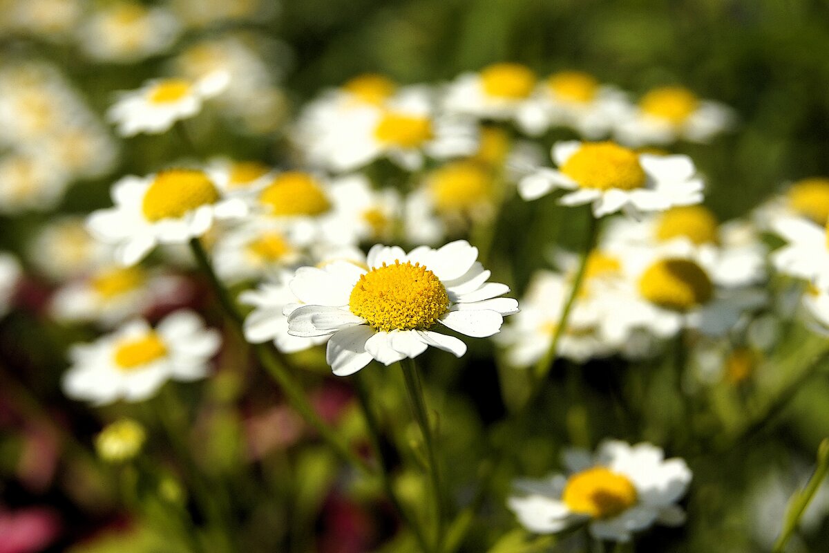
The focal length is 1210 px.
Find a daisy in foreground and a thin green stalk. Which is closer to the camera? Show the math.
Daisy in foreground: at (397, 303), depth ~ 11.4 cm
Thin green stalk: at (276, 366), depth ~ 13.5 cm
Compare the depths: 11.4 < 13.5
Answer: daisy in foreground
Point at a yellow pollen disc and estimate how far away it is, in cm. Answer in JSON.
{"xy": [399, 298], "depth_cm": 11.4}
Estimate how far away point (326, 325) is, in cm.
11.1
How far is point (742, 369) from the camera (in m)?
0.160
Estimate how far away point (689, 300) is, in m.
0.147
